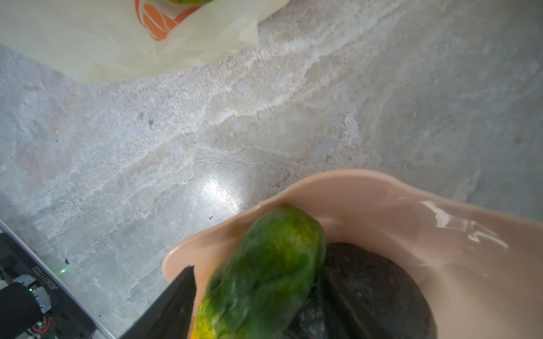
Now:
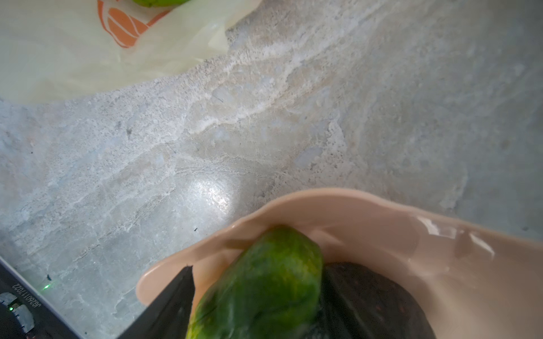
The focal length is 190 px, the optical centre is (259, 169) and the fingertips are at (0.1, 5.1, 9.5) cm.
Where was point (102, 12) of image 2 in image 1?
[138, 7]
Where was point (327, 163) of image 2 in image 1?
[342, 156]
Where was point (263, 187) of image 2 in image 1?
[278, 178]
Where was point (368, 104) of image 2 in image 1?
[384, 98]
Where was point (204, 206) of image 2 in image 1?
[220, 195]
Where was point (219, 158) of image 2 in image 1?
[236, 149]
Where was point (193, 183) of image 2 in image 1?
[210, 173]
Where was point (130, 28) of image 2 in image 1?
[161, 23]
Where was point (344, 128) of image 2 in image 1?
[360, 122]
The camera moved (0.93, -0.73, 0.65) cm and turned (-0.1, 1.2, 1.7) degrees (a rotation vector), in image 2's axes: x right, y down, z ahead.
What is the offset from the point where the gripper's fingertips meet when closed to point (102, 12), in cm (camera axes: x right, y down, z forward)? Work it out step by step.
Same point in image 1: (138, 7)
Lens distortion: small
Corrected for the turn = (138, 7) rotated by (0.1, -1.2, -1.7) degrees = (127, 8)
Shift in x = 127 - 102 = 25 px
Pixels from centre = 127 - 259 = -132 px
Depth = (focal length * move right - pixels from centre * move ahead) / shift = (190 * 0.93 - (-132) * 0.65) / 25 = (176.7 - (-85.8)) / 25 = 262.5 / 25 = 10.5 cm
Right of the camera: about -8.7 cm
Down from the camera: about -8.1 cm
Offset = (right, down, depth) - fingertips = (-8.7, -8.1, 10.5) - (0.1, 5.1, 9.5) = (-8.8, -13.2, 1.0) cm
Between the fingers? no
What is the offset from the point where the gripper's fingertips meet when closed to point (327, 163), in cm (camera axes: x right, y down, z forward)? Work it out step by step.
Same point in image 1: (342, 156)
Lens distortion: small
Corrected for the turn = (342, 156) rotated by (0.1, -1.2, -1.7) degrees = (337, 153)
Shift in x = 337 - 327 = 10 px
Pixels from centre = 337 - 259 = 78 px
Depth = (focal length * move right - pixels from centre * move ahead) / shift = (190 * 0.93 - 78 * 0.65) / 10 = (176.7 - 50.7) / 10 = 126 / 10 = 12.6 cm
Right of the camera = (x - centre x) * depth / focal length = (327 - 259) * 12.6 / 190 = 4.5 cm
Down from the camera = (y - centre y) * depth / focal length = (163 - 169) * 12.6 / 190 = -0.4 cm
Offset = (right, down, depth) - fingertips = (4.5, -0.4, 12.6) - (0.1, 5.1, 9.5) = (4.4, -5.5, 3.1) cm
Between the fingers? no
